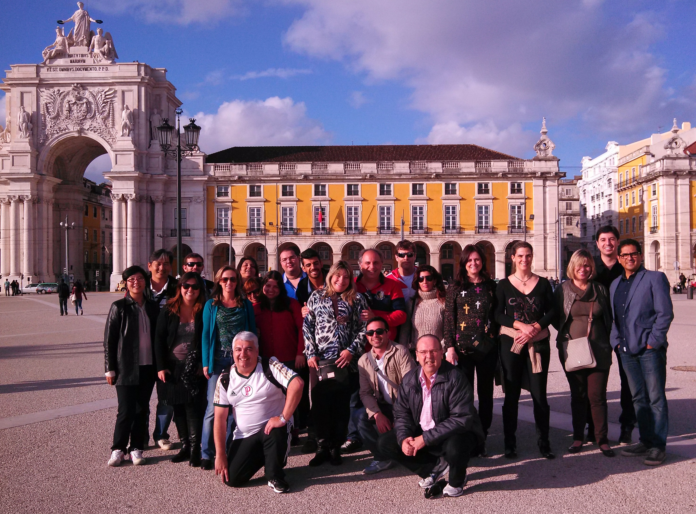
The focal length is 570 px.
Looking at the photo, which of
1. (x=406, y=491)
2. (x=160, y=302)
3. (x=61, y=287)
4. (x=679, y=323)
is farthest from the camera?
(x=61, y=287)

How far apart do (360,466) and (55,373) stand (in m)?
6.40

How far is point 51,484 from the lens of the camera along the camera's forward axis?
445 centimetres

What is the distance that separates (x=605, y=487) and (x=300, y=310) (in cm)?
293

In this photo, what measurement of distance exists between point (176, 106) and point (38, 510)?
54.2m

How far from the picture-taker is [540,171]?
47375 millimetres

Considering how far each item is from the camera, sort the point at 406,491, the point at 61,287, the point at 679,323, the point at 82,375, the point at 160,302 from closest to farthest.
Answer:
the point at 406,491, the point at 160,302, the point at 82,375, the point at 679,323, the point at 61,287

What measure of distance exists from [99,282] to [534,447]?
60081 millimetres

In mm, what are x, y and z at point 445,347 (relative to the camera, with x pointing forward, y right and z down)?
(5422, 928, 861)

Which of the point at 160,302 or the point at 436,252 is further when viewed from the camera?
the point at 436,252

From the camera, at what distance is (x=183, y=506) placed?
4039 millimetres

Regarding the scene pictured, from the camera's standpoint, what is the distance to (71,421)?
20.5 feet

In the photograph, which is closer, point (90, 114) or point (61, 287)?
point (61, 287)

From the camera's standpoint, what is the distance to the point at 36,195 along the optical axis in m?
48.1

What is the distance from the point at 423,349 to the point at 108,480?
2.72 meters

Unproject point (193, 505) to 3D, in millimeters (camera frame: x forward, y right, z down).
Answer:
(4070, -1098, 1769)

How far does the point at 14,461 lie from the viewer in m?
4.94

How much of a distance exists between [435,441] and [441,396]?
341 millimetres

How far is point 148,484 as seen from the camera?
4488 millimetres

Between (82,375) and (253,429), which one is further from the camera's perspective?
(82,375)

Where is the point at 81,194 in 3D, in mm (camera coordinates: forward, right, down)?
(54375, -25335, -5905)

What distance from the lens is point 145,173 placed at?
156 ft

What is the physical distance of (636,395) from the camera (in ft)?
16.6
